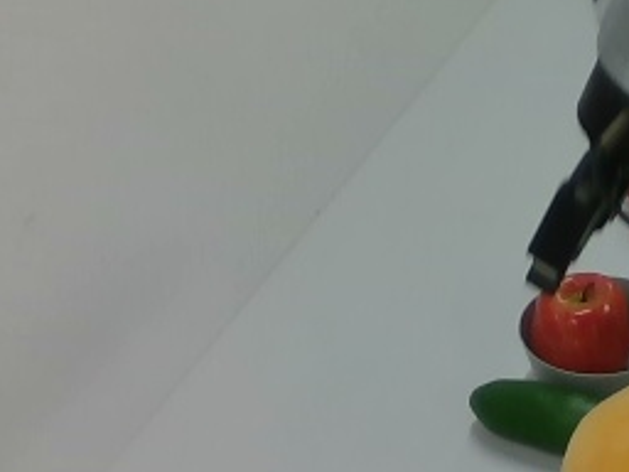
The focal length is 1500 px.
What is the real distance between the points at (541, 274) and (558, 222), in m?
0.058
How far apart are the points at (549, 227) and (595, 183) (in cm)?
3.9
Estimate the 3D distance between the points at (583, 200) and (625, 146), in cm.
4.0
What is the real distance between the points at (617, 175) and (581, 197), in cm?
3.2
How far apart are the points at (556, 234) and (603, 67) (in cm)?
10.2
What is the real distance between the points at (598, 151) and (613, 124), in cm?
2.3
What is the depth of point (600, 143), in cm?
88.3
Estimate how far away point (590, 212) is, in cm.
87.5
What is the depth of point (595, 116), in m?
0.877
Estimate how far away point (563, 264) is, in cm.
90.0
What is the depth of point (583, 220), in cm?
87.9
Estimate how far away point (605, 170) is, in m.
0.891
